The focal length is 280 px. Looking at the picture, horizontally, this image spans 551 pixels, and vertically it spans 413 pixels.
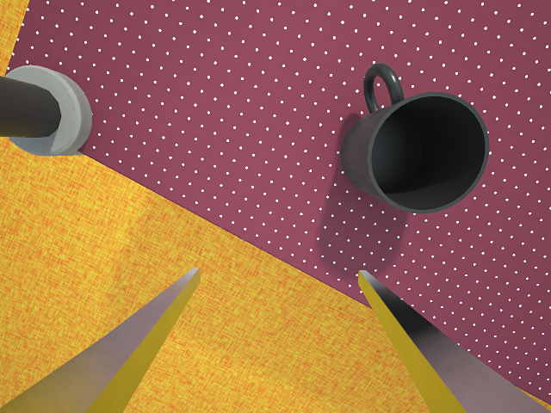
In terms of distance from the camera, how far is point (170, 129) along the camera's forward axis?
30.6cm

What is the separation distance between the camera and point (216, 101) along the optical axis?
0.981ft

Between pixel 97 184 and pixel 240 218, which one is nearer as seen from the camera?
pixel 240 218

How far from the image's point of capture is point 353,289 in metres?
0.339

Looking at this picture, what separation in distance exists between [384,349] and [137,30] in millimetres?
1283

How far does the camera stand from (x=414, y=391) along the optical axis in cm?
117.2

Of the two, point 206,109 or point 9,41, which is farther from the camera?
point 9,41

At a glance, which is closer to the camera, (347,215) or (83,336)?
(347,215)

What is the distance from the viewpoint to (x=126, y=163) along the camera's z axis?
0.315 meters

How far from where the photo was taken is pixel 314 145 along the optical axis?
306 mm

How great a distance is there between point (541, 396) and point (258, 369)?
1.007 meters

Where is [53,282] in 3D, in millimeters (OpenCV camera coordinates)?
(-881, 303, 1112)

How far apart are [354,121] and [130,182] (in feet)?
3.119

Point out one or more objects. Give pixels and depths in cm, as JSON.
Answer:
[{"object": "mug", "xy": [415, 147], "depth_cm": 30.0}]

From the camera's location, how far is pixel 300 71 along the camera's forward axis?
29.1 centimetres

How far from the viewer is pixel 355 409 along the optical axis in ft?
3.930

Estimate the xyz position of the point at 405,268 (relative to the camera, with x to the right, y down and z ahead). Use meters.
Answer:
(0.155, 0.074, 0.332)
